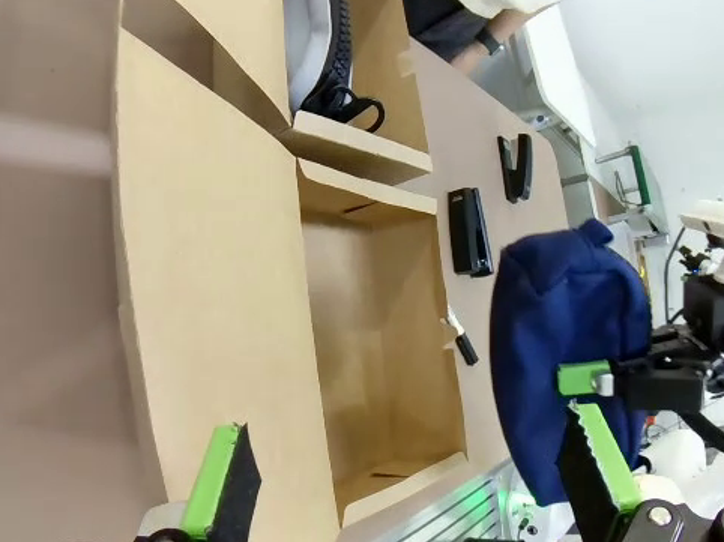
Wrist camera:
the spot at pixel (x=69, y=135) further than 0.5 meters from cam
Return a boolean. false
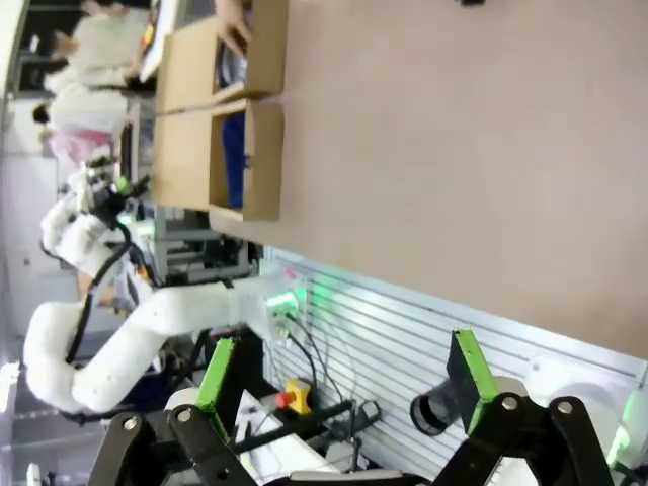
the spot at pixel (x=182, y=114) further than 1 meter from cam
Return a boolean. false
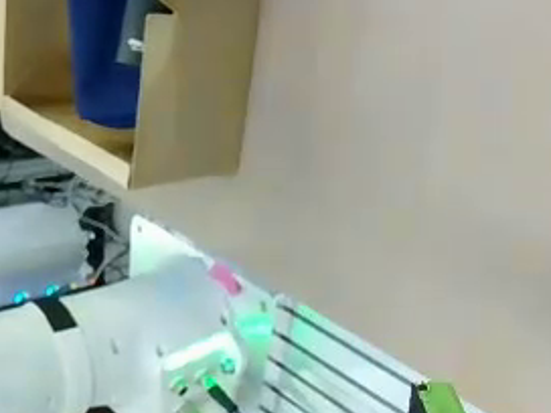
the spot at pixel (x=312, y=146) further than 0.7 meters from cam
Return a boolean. false
